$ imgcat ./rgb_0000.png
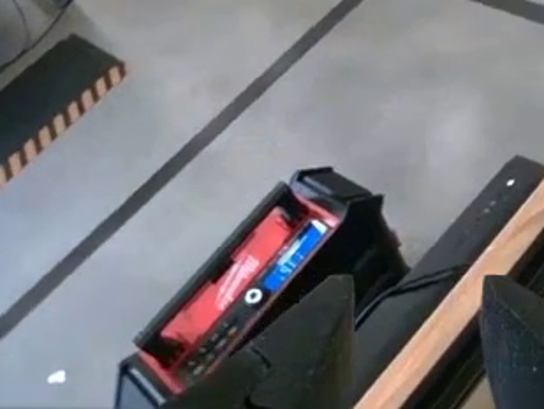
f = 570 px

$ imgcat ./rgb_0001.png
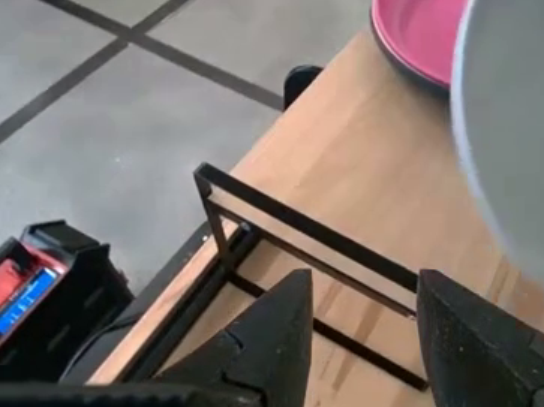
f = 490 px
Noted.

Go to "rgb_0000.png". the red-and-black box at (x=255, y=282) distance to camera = 0.94 meters.
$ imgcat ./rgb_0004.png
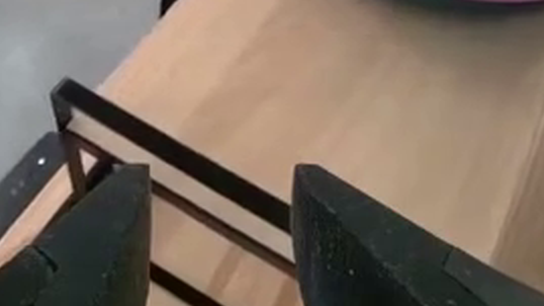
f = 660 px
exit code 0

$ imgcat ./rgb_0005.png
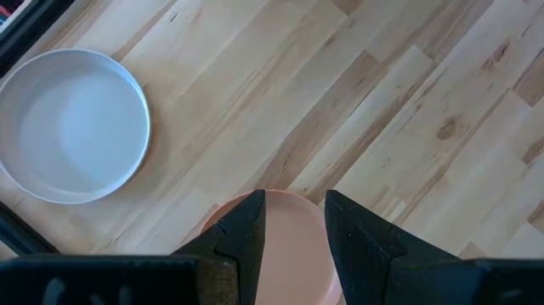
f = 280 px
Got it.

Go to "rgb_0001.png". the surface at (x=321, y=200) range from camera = 0.34 meters.
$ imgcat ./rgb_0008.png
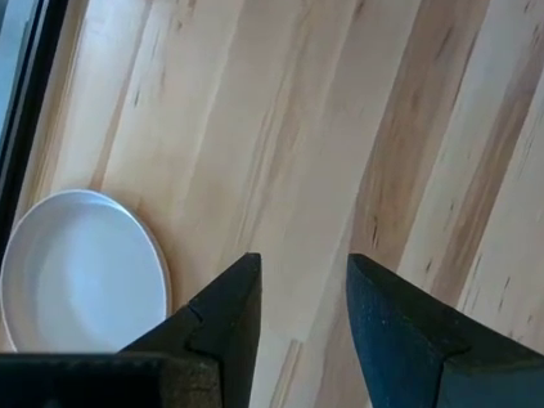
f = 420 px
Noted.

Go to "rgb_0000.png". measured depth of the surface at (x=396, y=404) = 0.28 meters.
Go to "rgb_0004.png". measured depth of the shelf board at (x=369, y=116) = 0.34 meters.
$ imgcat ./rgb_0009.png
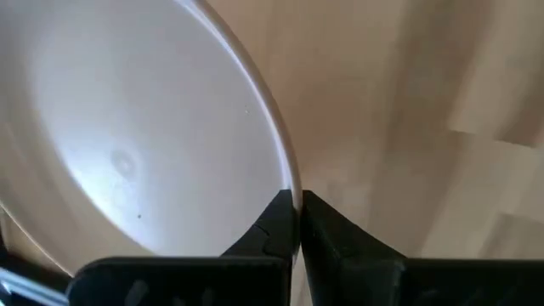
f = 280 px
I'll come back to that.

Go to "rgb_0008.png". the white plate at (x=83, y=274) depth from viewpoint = 0.39 meters.
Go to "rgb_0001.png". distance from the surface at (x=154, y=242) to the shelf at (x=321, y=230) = 1.27 meters.
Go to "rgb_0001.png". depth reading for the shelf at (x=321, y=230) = 0.29 meters.
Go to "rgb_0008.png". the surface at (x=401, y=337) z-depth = 0.07 meters.
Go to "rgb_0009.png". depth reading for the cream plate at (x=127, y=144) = 0.15 meters.
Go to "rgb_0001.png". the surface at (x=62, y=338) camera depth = 1.06 meters.
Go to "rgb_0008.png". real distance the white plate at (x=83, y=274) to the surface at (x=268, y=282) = 0.18 meters.
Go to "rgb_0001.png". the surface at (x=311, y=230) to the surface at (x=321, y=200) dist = 0.06 meters.
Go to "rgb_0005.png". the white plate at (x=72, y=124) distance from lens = 0.34 meters.
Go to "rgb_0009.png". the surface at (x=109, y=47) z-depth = 0.12 meters.
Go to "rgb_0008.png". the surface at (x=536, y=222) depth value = 0.27 meters.
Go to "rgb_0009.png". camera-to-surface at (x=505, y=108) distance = 0.14 meters.
